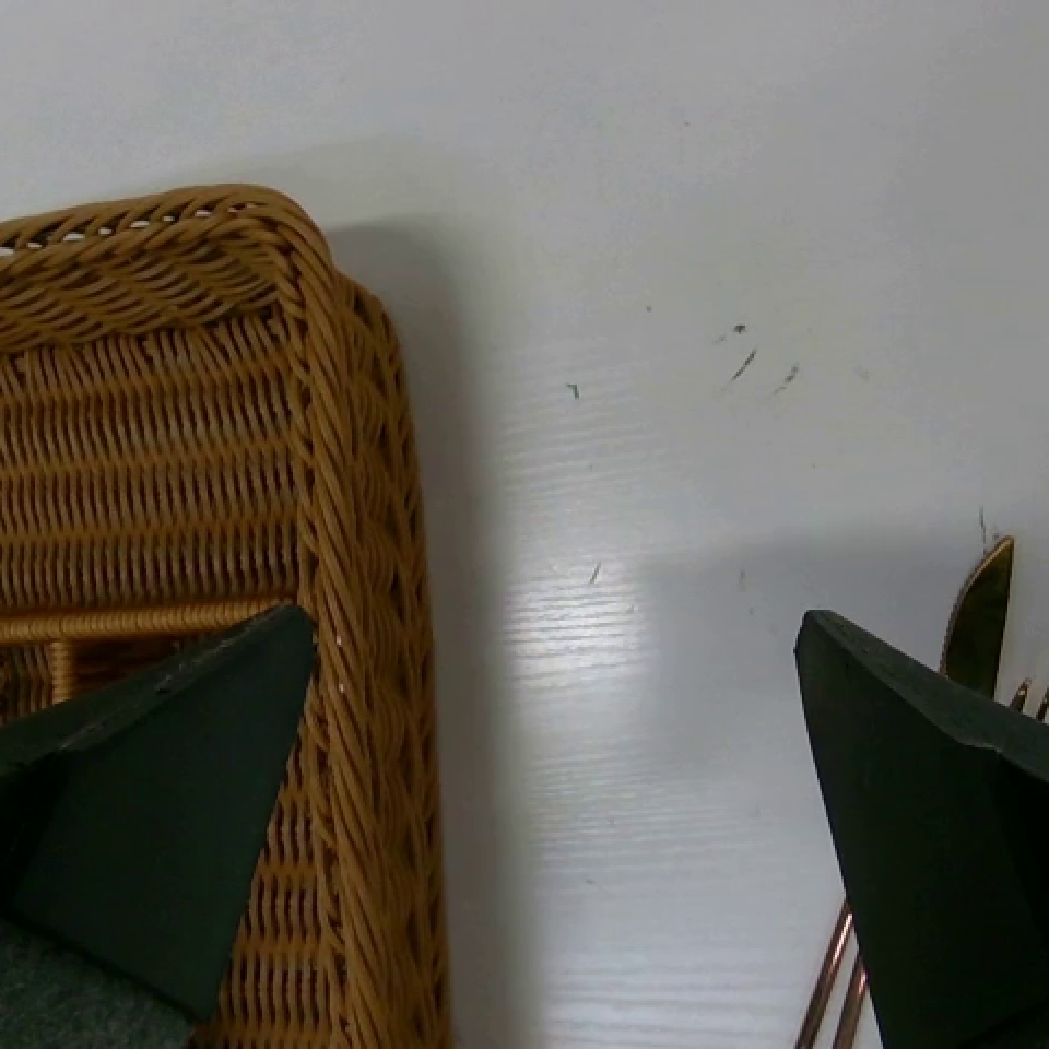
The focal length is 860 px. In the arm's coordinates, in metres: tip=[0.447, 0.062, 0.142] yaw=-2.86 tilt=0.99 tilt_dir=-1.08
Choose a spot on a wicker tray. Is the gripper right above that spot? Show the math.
Wicker tray: pixel (138, 435)
Where the gripper would land: (685, 614)
Offset right in the picture ≈ -0.201 m
Offset up in the picture ≈ 0.064 m
Picture right, in the arm's axes = (cos(yaw), sin(yaw)) = (cos(-2.86), sin(-2.86)) = (-0.961, -0.278)
Picture up, in the arm's axes = (-sin(yaw), cos(yaw)) = (0.278, -0.961)
Move = offset right * picture right + offset up * picture up = -0.201 * (-0.961, -0.278) + 0.064 * (0.278, -0.961) = (0.211, -0.006) m
New position = tip + move = (0.447, 0.062) + (0.211, -0.006) = (0.658, 0.056) m
Distance to move = sqrt(0.211^2 + (-0.006)^2) = 0.211 m
Lined up (within 0.02 m)? 0.211 >= 0.02, so no
